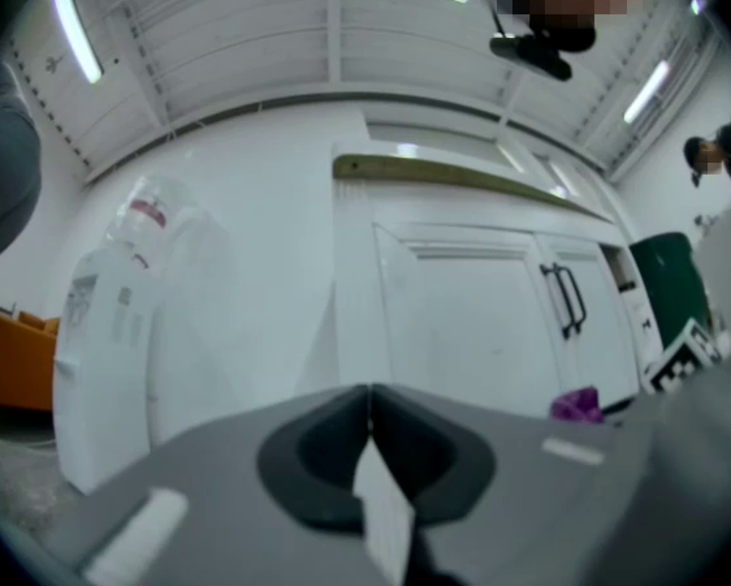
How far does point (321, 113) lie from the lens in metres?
1.313

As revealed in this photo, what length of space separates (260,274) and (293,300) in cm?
18.7

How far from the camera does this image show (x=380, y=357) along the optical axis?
0.605 feet

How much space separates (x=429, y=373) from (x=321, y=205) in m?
0.915

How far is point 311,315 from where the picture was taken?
0.694 m

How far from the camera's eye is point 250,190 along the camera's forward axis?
0.916 metres

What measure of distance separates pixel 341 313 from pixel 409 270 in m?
0.093

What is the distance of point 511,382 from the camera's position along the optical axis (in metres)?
0.187

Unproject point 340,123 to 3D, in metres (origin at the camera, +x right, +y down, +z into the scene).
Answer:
(-0.208, -1.342, 1.249)

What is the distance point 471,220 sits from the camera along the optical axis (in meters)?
0.264

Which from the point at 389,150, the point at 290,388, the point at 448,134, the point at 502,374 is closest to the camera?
the point at 502,374

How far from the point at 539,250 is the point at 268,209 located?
104.3 cm

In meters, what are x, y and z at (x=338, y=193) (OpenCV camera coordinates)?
(-0.038, -0.142, 0.259)

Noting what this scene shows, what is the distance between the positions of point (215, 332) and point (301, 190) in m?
0.778

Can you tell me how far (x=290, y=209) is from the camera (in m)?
0.875

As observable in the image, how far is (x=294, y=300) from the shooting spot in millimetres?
710

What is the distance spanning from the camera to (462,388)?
0.598ft

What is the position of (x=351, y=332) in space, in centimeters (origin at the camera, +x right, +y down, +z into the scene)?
(-1.4, 3.9, 19.1)

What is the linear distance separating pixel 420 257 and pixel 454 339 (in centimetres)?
10.5

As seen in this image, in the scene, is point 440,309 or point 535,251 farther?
point 535,251

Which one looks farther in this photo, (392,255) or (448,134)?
(448,134)

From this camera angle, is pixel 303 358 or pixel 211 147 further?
pixel 211 147

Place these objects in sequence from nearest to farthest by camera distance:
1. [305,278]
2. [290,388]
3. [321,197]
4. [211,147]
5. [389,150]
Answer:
[389,150]
[290,388]
[305,278]
[321,197]
[211,147]
